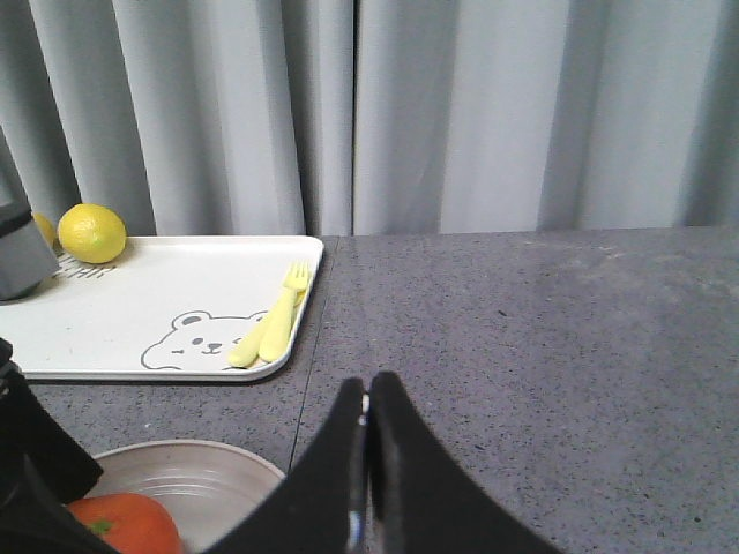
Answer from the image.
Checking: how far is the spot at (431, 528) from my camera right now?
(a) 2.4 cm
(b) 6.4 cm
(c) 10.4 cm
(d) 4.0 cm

b

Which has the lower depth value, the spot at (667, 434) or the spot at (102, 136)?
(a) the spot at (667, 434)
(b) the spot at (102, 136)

a

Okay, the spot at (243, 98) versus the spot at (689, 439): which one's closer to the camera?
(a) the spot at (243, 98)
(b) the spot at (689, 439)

b

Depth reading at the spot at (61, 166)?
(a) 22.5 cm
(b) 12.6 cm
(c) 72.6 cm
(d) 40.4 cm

c

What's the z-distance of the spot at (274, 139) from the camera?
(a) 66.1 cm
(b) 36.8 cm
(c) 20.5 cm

a

